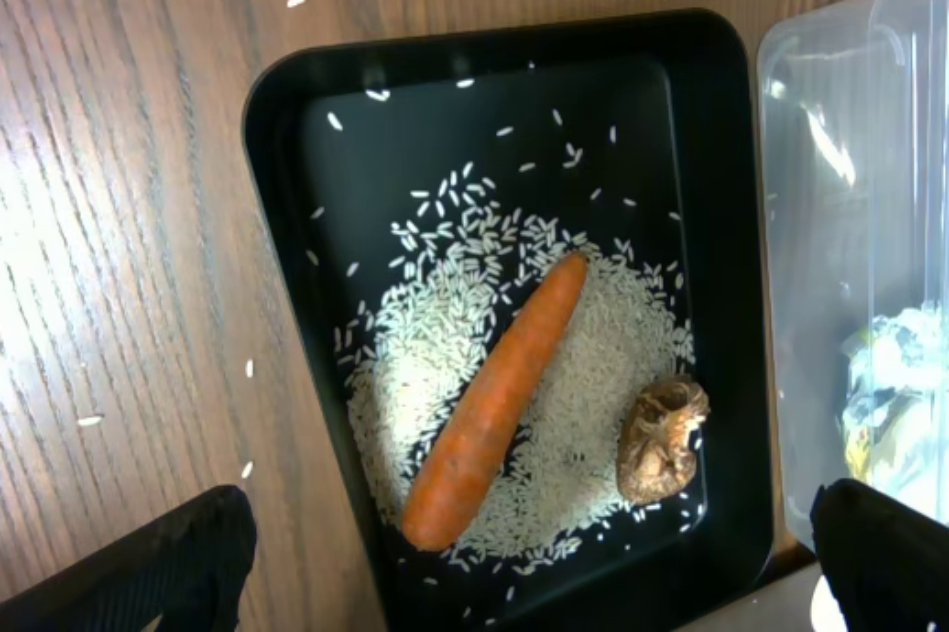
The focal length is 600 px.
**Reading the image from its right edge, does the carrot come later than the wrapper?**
yes

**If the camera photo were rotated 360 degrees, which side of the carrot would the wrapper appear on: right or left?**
right

